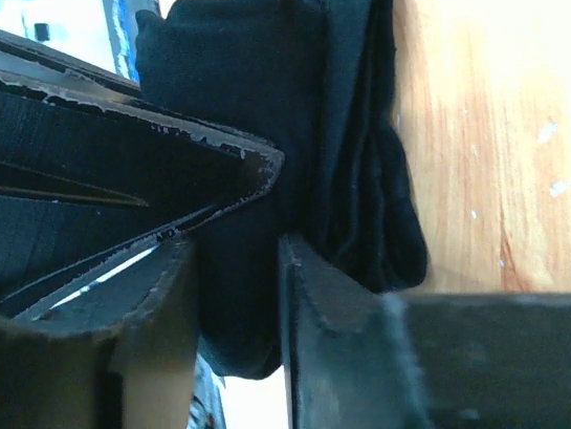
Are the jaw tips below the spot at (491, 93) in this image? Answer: Yes.
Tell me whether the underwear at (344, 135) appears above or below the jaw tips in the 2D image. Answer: Above.
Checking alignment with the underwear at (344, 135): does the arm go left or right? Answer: Right.
